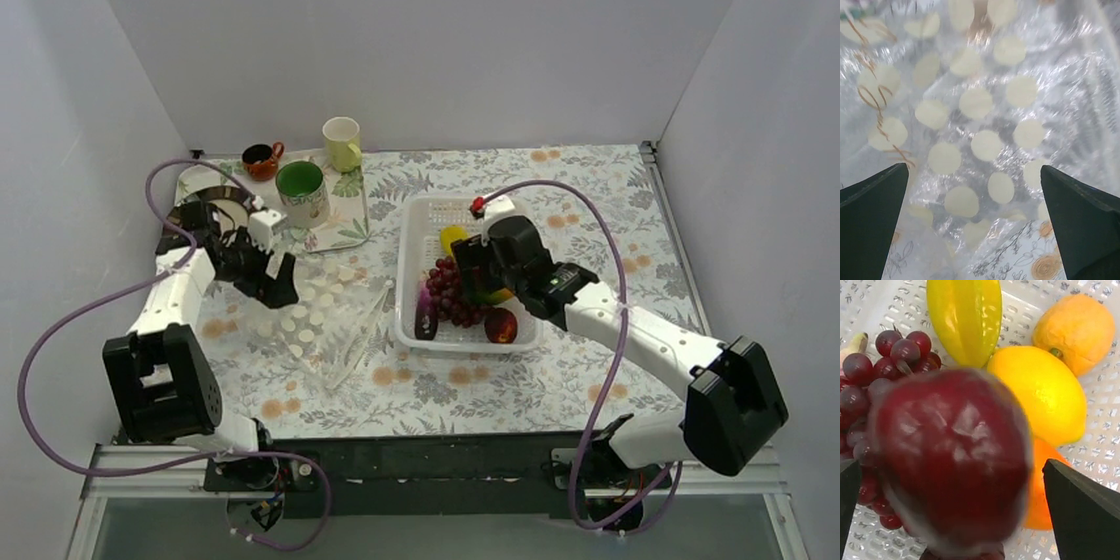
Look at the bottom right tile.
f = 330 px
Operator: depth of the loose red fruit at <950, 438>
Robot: Around 14.0 centimetres.
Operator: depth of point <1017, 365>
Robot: Around 24.2 centimetres.
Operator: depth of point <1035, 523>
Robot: Around 22.7 centimetres.
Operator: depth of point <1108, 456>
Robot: Around 22.9 centimetres.
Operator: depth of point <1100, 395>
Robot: Around 27.0 centimetres.
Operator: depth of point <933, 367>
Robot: Around 24.6 centimetres.
